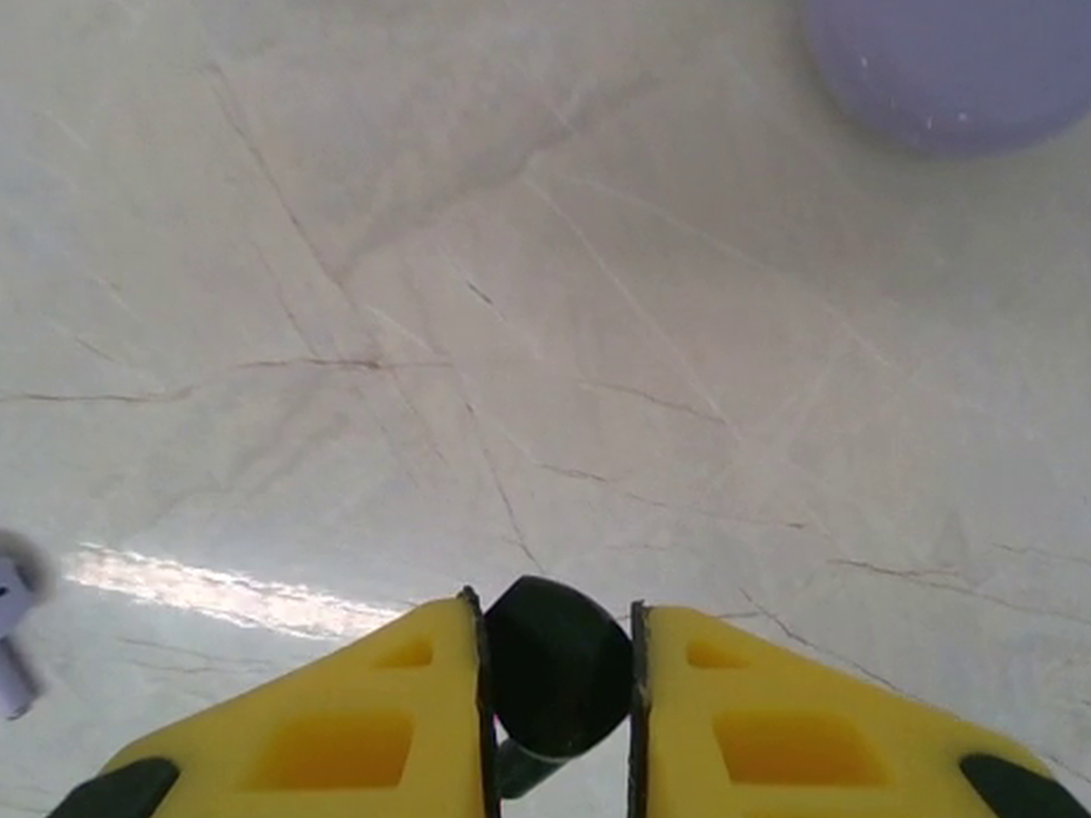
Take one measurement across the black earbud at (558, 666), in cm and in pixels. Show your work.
True size ~ 1.6 cm
Endpoints: (558, 584), (558, 767)
Apparent size = 767 - 584 = 183 px
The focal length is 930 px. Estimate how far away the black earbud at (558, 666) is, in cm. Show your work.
Distance from the camera = focal length * true size / apparent size = 930 * 1.6 / 183 = 8.1 cm
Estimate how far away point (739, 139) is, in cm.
15.3
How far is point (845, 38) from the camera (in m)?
0.13
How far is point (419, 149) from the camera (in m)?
0.16
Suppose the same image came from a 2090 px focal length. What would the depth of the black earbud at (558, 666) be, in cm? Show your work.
Distance from the camera = focal length * true size / apparent size = 2090 * 1.6 / 183 = 18.3 cm
